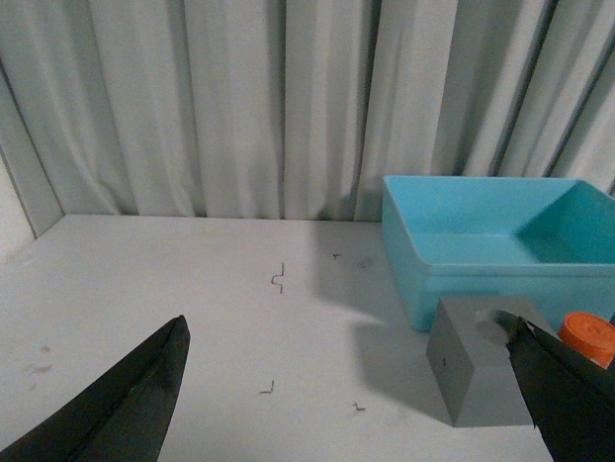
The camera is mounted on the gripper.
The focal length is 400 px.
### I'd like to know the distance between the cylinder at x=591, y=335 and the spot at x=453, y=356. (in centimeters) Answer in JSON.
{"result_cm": 12.5}

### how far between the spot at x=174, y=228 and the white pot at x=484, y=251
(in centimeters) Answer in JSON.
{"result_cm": null}

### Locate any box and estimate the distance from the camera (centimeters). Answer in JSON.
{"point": [503, 242], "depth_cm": 63.9}

